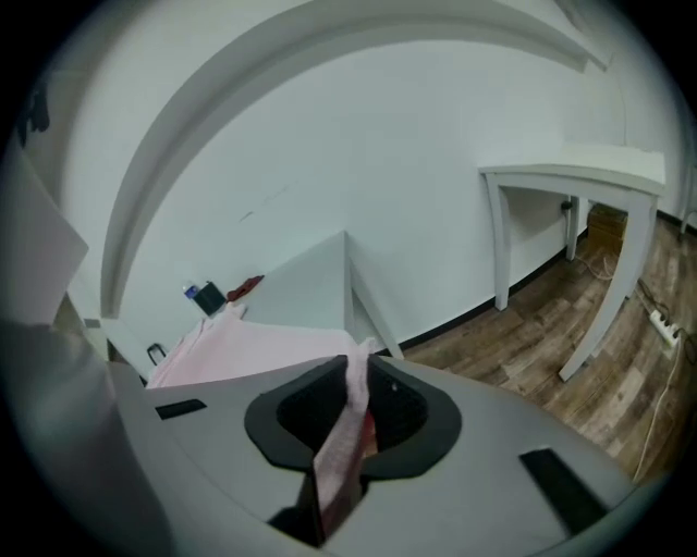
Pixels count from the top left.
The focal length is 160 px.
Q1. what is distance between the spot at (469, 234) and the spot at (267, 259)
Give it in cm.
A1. About 83.3 cm.

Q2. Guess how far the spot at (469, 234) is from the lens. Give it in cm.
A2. It's 59.0 cm away.

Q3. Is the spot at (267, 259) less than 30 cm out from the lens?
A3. Nope.

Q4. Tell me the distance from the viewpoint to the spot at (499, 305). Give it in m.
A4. The depth is 0.726 m.

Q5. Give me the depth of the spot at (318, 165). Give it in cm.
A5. It's 46.4 cm away.

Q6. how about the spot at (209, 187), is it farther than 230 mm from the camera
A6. Yep.

